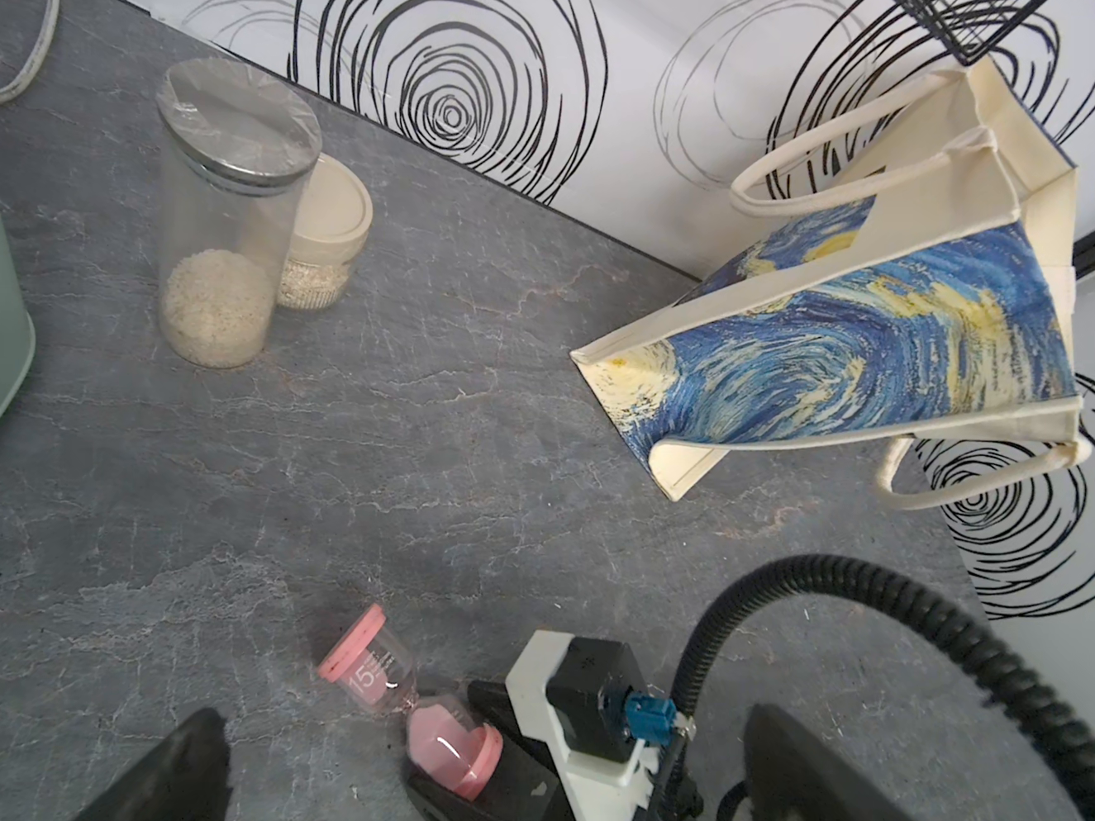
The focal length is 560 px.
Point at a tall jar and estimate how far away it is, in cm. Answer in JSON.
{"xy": [244, 142], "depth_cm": 24.4}
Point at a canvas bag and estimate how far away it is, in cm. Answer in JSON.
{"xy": [888, 320], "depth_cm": 37.6}
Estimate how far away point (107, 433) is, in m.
0.31
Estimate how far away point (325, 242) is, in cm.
35.0
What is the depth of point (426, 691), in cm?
32.4
